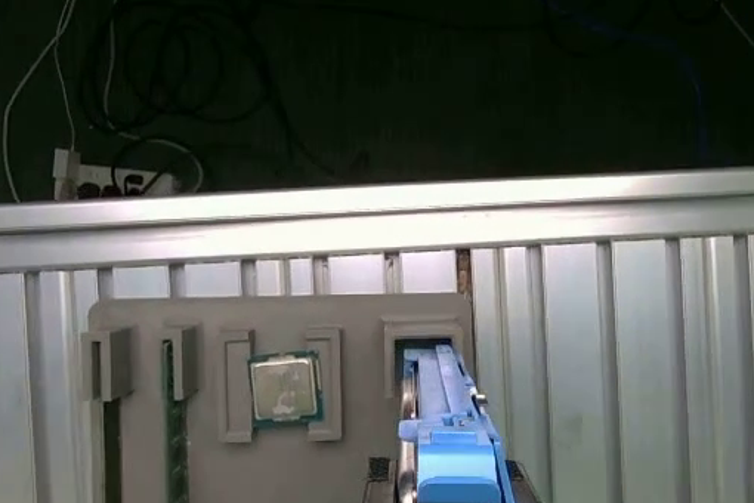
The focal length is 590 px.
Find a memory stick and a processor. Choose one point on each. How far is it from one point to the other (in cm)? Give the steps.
Memory stick: at (175, 441), depth ≈ 30.0 cm
Processor: at (286, 388), depth ≈ 30.4 cm
Difference in the image plane ≈ 6.3 cm
Depth difference = 30.4 - 30.0 = 0.4 cm
Straight-line distance = sqrt(difference in the image plane^2 + depth difference^2) = sqrt(6.3^2 + 0.4^2) = 6.3 cm
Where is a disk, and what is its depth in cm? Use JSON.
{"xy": [442, 388], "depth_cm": 18.7}
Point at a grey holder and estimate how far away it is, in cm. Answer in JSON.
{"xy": [359, 314], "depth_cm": 31.8}
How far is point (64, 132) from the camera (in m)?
1.136
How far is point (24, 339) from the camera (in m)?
0.319
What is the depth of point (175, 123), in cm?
113.5
